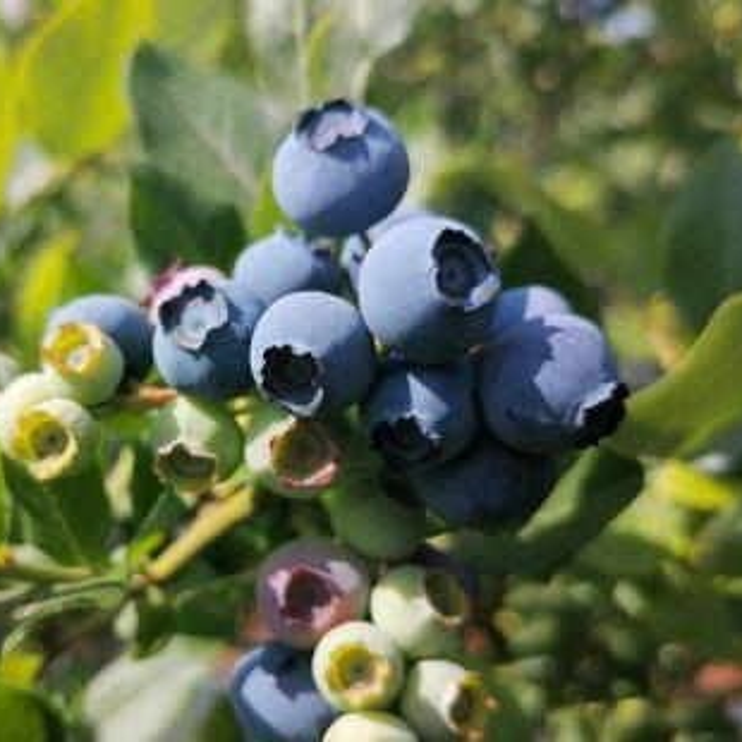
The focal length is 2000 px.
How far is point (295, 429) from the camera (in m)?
0.220
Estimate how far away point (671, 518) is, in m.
0.290
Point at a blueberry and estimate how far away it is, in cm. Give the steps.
Location: (551, 384)
Edges: (482, 386), (625, 386)
Size in the image = 625 − 482 = 143 px
True size ≈ 1.5 cm
Depth = focal length × true size / size in the image = 2000 × 1.5 / 143 = 21.0 cm
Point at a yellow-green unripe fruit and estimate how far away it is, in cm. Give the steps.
Location: (374, 520)
Edges: (326, 494), (417, 546)
Size in the image = √((417 − 326)² + (546 − 494)²) = 105 px
True size ≈ 1.2 cm
Depth = focal length × true size / size in the image = 2000 × 1.2 / 105 = 22.9 cm
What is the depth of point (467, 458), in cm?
22.0
